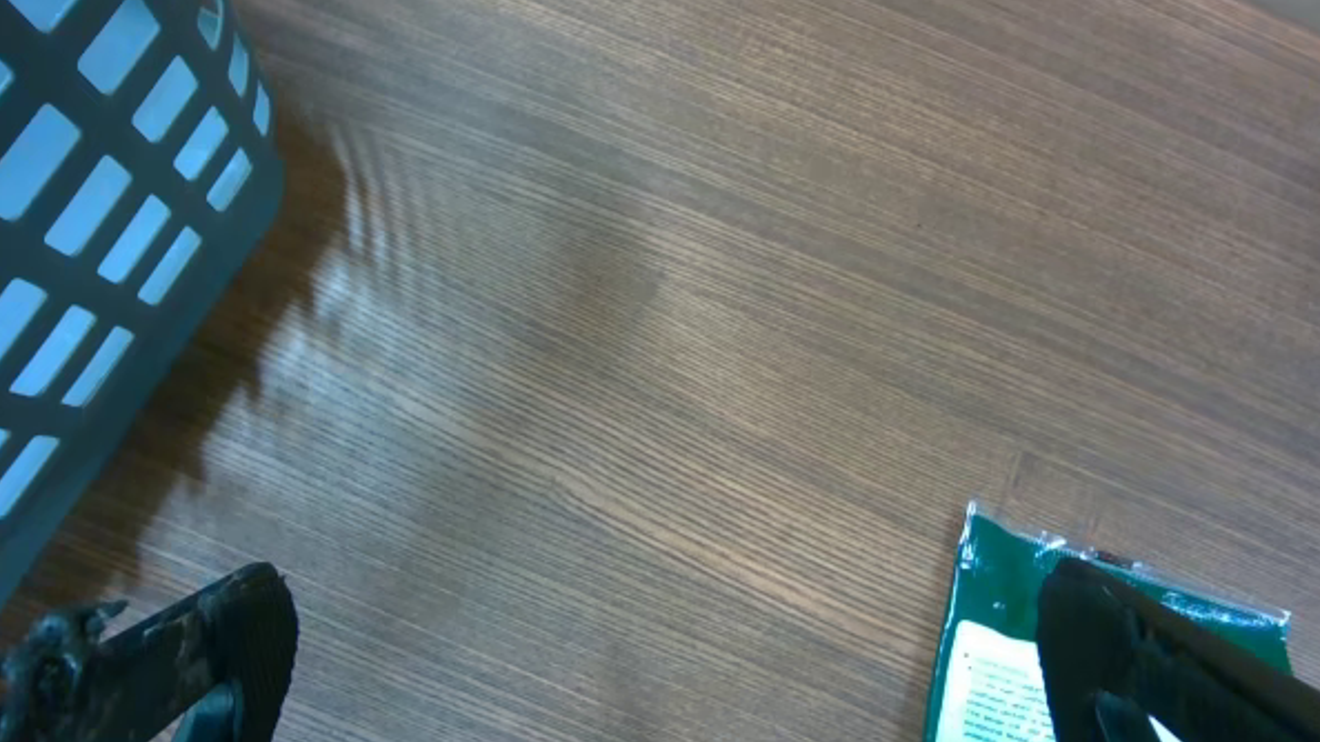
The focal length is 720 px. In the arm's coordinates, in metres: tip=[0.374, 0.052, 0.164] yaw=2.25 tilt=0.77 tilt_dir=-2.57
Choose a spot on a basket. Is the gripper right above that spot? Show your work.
Basket: pixel (118, 161)
Spot straight below the gripper: (618, 584)
Error right in the picture ≈ -0.137 m
Error up in the picture ≈ 0.106 m
Picture right, in the arm's axes = (cos(yaw), sin(yaw)) = (cos(2.25), sin(2.25)) = (-0.628, 0.778)
Picture up, in the arm's axes = (-sin(yaw), cos(yaw)) = (-0.778, -0.628)
Move = error right · picture right + error up · picture up = -0.137 · (-0.628, 0.778) + 0.106 · (-0.778, -0.628) = (0.004, -0.173) m
Goal = tip + move = (0.374, 0.052) + (0.004, -0.173) = (0.378, -0.121) m
Length of the move = √(0.004² + (-0.173)²) = 0.173 m
Lined up (within 0.02 m)? 0.173 ≥ 0.02, so no
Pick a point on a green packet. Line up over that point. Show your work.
Green packet: pixel (987, 709)
Spot straight below the gripper: (618, 584)
Error right in the picture ≈ 0.134 m
Error up in the picture ≈ -0.043 m
Picture right, in the arm's axes = (cos(yaw), sin(yaw)) = (cos(2.25), sin(2.25)) = (-0.628, 0.778)
Picture up, in the arm's axes = (-sin(yaw), cos(yaw)) = (-0.778, -0.628)
Move = error right · picture right + error up · picture up = 0.134 · (-0.628, 0.778) + (-0.043) · (-0.778, -0.628) = (-0.051, 0.131) m
Goal = tip + move = (0.374, 0.052) + (-0.051, 0.131) = (0.323, 0.183) m
Length of the move = √((-0.051)² + 0.131²) = 0.141 m
Lined up before the move (within 0.02 m)? 0.141 ≥ 0.02, so no
